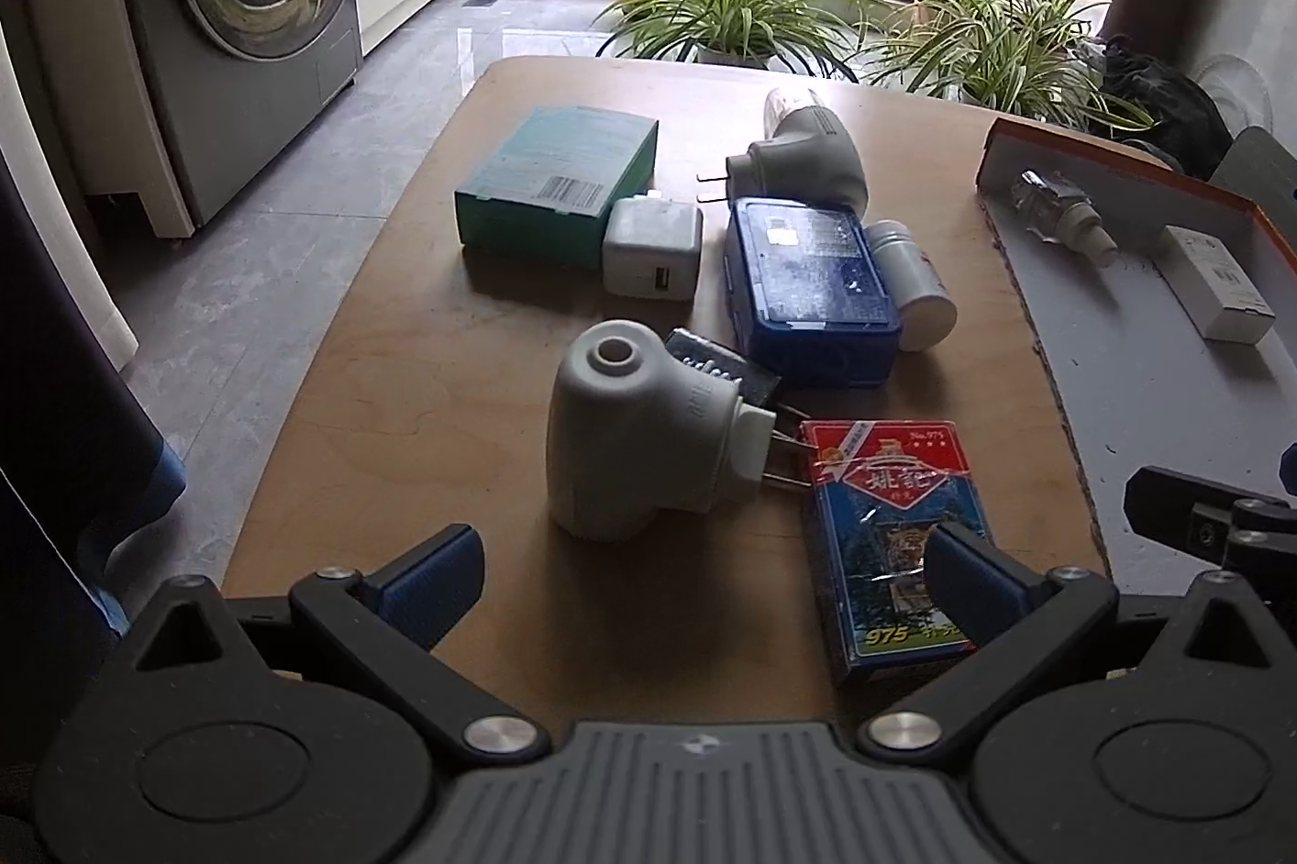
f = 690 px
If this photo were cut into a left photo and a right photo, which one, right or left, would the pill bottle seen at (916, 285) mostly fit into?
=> right
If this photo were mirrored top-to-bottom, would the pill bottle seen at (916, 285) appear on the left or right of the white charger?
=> right
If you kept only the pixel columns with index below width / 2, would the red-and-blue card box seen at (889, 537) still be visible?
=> no
